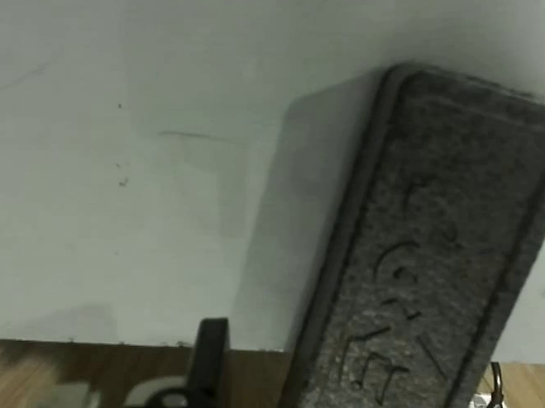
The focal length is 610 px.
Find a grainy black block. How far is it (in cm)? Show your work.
Location: (467, 158)
Endpoints: (329, 242), (510, 310)
Size in pixels = √((510 - 329)² + (310 - 242)²) = 193 px
Actual size ≈ 5.5 cm
Depth = focal length · actual size / size in pixels = 610 · 5.5 / 193 = 17.4 cm
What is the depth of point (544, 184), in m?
0.164
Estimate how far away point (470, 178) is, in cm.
16.5
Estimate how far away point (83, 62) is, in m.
0.177
